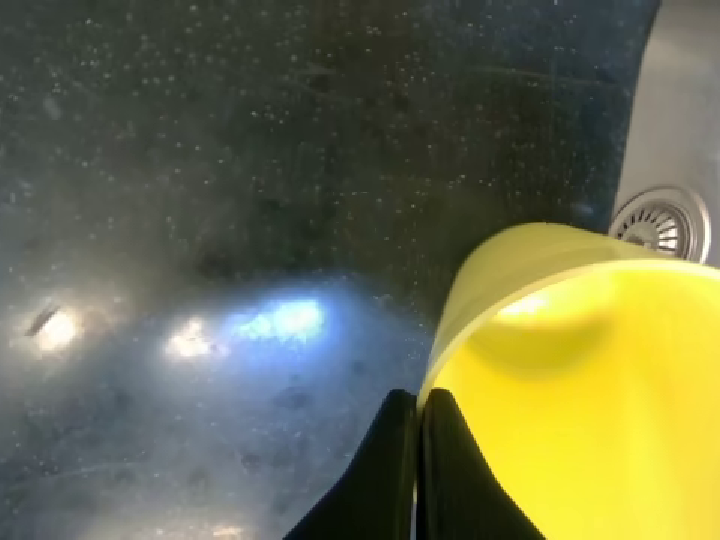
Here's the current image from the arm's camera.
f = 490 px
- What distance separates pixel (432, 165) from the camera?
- approx. 6.2 in
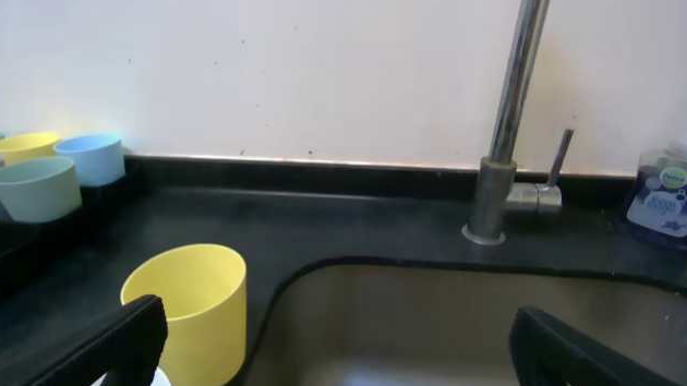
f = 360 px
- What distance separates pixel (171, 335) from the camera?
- approx. 8.1 in
